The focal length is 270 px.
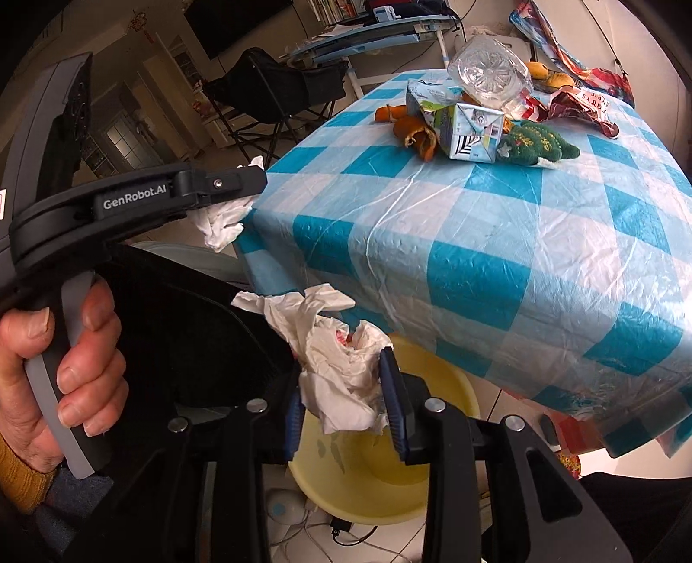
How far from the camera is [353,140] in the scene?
254mm

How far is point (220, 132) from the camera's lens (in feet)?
6.904

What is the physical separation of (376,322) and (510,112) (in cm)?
26.7

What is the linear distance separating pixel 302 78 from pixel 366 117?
32.49 inches

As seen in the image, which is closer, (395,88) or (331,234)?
(331,234)

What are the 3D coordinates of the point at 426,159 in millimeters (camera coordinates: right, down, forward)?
(63, -103, 183)

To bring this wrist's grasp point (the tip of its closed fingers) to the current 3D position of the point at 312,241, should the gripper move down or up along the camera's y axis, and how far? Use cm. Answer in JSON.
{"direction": "up", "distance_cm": 7.2}

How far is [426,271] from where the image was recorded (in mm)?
140

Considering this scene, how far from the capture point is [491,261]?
0.117 m

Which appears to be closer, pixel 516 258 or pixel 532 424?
pixel 516 258

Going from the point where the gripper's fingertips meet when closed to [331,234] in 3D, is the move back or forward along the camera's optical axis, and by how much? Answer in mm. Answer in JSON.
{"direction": "forward", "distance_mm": 44}

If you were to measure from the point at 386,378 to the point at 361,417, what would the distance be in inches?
0.73

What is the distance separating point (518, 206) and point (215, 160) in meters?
2.861

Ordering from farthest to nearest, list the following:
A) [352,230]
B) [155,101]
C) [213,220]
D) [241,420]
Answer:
[155,101] > [352,230] > [213,220] > [241,420]

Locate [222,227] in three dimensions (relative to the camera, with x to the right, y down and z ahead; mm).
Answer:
(-73, -38, 143)

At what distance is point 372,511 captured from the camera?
20.4 cm

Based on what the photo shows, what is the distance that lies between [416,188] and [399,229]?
0.044 m

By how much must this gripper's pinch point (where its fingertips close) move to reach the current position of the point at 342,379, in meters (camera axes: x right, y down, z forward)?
(-0.002, -0.002, -0.028)

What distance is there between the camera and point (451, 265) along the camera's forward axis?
129 millimetres

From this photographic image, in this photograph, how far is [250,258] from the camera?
273 millimetres

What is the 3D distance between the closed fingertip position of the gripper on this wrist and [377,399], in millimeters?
31

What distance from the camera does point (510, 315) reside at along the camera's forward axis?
0.124 metres

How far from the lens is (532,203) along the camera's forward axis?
128mm

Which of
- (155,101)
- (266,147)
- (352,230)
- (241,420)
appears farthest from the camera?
(155,101)

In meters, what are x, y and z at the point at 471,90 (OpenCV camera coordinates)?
(0.097, -0.155, 0.145)

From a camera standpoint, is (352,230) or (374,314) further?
(374,314)

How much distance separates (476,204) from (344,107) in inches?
63.39
